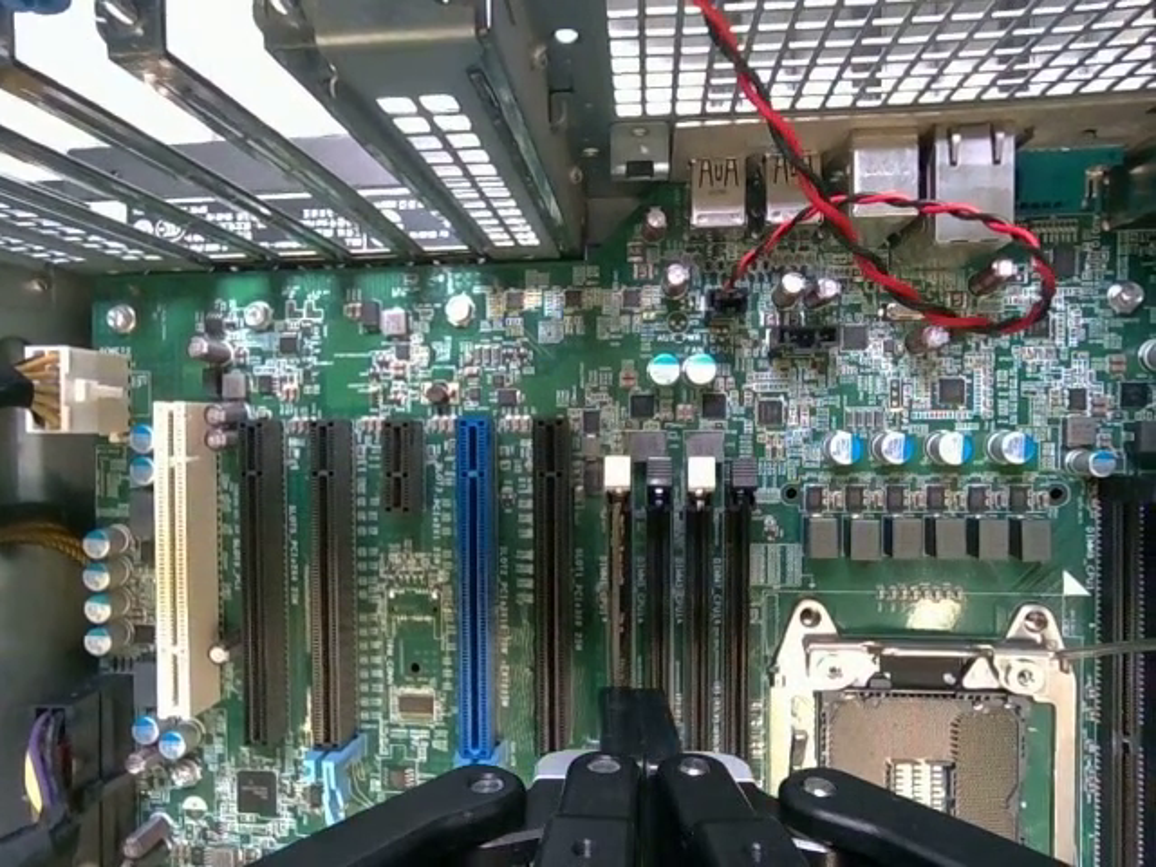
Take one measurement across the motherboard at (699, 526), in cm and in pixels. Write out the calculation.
Actual size ~ 27.6 cm
Edges: (103, 526), (1126, 526)
Size in pixels = 1126 - 103 = 1023 px
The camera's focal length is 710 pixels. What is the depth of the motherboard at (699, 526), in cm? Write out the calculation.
Distance = focal length * actual size / size in pixels = 710 * 27.6 / 1023 = 19.2 cm
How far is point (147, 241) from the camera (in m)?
0.175
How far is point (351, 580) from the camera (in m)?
0.199
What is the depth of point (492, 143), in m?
0.115
